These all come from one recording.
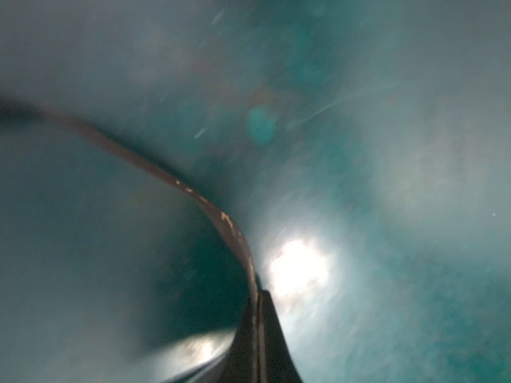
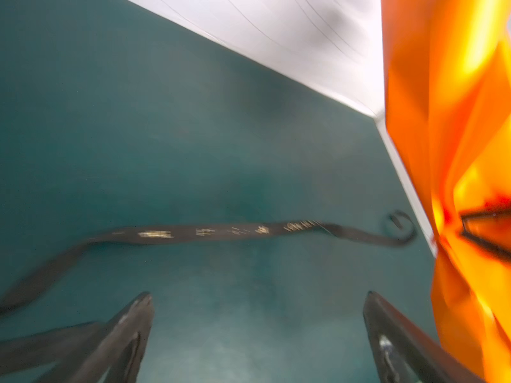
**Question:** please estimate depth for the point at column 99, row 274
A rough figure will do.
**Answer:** 25 centimeters

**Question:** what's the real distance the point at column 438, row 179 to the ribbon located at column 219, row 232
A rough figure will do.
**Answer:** 27 centimeters

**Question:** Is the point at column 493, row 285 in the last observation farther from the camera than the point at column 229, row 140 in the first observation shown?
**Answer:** Yes

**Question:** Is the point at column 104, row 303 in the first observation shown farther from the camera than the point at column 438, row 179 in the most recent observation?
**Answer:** No

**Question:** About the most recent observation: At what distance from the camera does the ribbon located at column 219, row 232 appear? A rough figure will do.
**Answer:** 33 centimeters

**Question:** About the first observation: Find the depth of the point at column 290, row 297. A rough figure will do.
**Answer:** 10 centimeters

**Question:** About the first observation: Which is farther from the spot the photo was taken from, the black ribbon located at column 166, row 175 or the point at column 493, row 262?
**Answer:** The point at column 493, row 262

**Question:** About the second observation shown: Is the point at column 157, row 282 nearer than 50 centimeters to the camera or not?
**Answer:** Yes

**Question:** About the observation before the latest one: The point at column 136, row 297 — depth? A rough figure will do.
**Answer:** 9 centimeters

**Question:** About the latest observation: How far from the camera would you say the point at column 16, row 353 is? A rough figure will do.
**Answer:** 20 centimeters

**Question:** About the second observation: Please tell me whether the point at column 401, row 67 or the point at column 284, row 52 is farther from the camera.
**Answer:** The point at column 284, row 52

